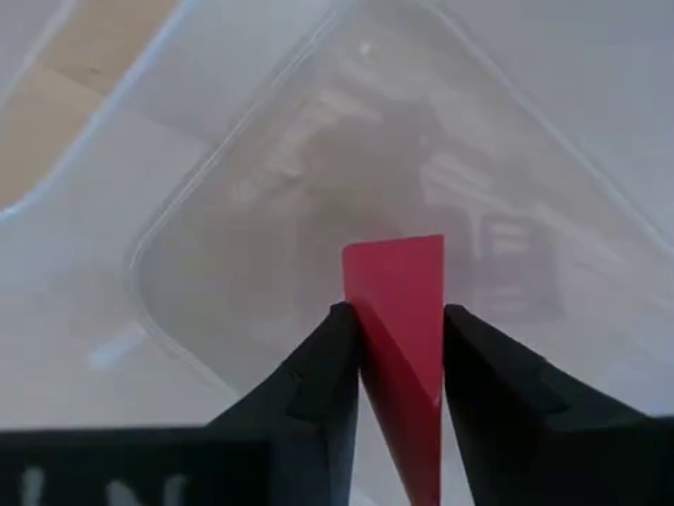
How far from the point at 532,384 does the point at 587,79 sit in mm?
90

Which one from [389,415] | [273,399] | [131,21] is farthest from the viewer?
[131,21]

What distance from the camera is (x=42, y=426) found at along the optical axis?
0.142m

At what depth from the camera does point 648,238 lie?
0.122 m

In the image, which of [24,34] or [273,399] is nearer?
[273,399]

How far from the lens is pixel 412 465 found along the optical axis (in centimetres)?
9.2

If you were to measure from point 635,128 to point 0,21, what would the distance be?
169 millimetres

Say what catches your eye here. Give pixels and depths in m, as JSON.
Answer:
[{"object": "small red block", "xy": [396, 316], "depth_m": 0.091}]

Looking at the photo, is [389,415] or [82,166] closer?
[389,415]

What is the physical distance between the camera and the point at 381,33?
115mm

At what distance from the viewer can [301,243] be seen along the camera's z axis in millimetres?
127

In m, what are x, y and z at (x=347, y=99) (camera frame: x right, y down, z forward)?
(0.003, -0.040, 0.119)

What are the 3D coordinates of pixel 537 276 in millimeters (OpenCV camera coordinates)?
(57, 7, 126)

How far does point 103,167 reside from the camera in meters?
0.126

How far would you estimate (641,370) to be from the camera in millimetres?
130

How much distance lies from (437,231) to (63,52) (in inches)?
4.30

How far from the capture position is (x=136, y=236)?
0.423 feet
